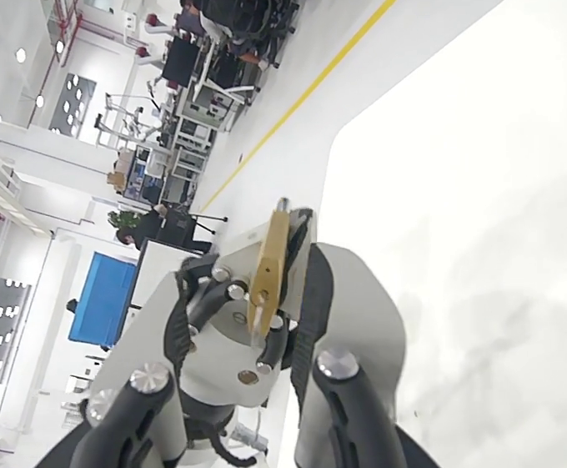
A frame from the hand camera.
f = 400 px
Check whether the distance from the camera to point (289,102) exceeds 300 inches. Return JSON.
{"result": false}
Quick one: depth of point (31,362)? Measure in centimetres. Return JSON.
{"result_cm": 539.9}
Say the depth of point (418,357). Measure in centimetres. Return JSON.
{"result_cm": 33.5}
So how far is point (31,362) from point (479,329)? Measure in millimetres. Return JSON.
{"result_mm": 6691}
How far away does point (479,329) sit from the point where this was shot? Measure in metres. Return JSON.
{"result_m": 0.291}
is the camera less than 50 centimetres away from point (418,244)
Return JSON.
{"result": true}
